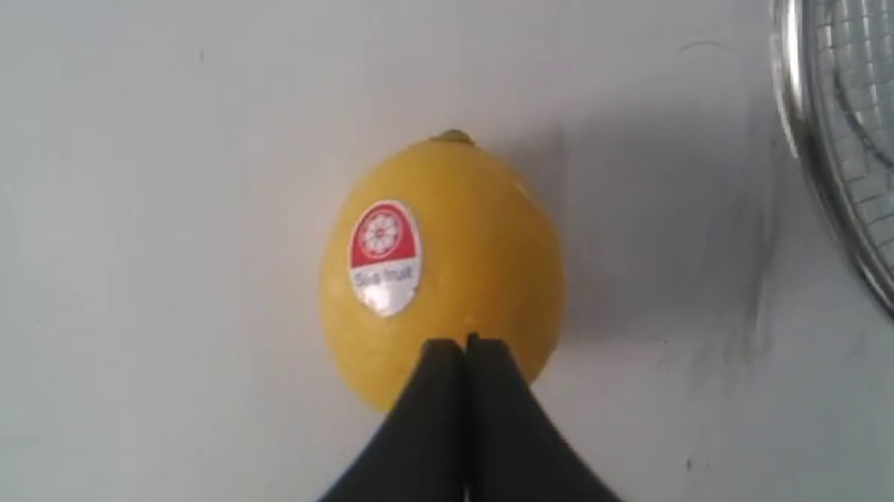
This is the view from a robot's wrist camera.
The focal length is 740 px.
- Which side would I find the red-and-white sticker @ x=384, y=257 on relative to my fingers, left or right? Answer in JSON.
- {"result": "left"}
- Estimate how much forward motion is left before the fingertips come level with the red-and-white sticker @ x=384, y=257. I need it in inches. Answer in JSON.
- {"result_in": 1.4}
